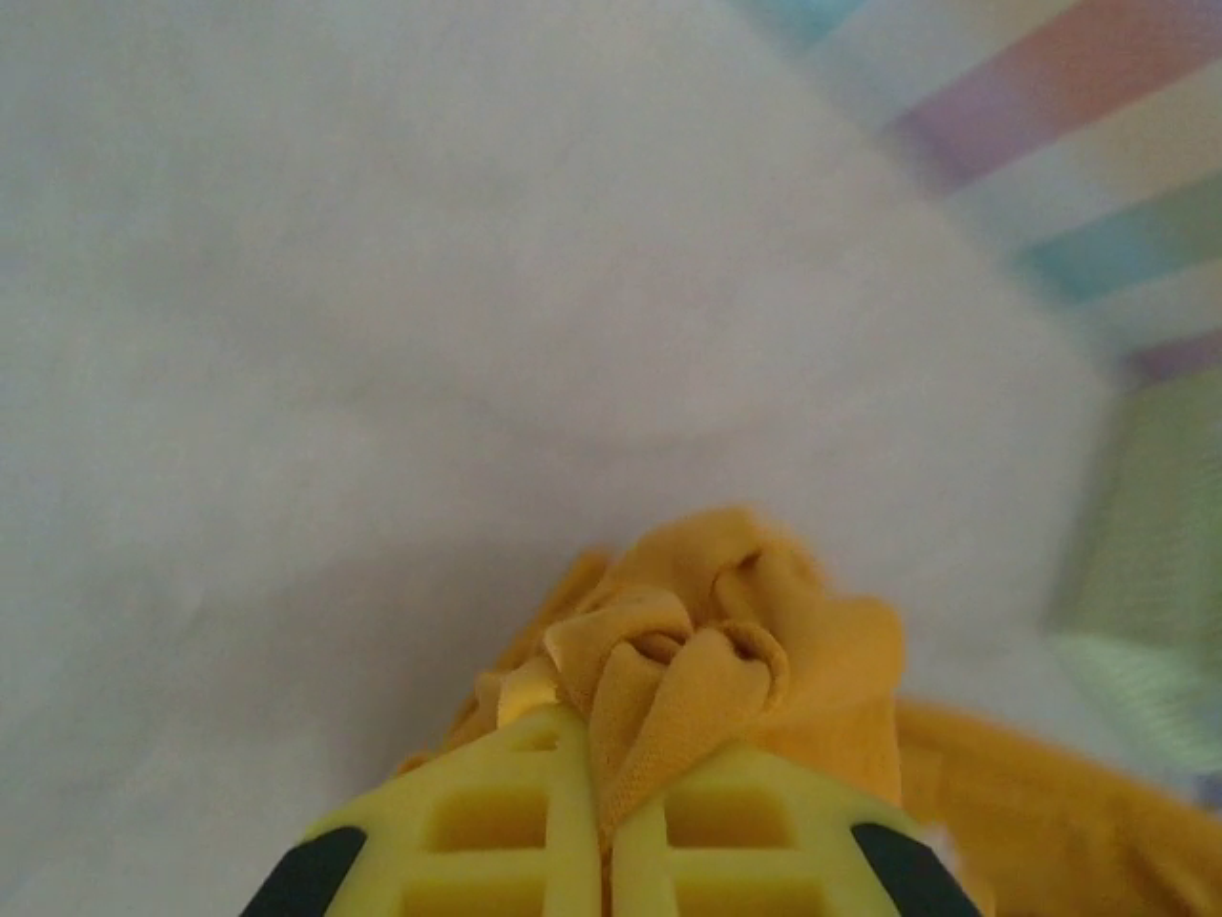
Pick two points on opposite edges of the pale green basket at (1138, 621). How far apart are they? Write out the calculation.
Actual span ≈ 30.0 cm
Edge pixels: (1137, 392), (1137, 736)
Apparent span = 736 − 392 = 344 px
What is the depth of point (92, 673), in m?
0.27
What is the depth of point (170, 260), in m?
0.30
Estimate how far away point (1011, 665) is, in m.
0.55
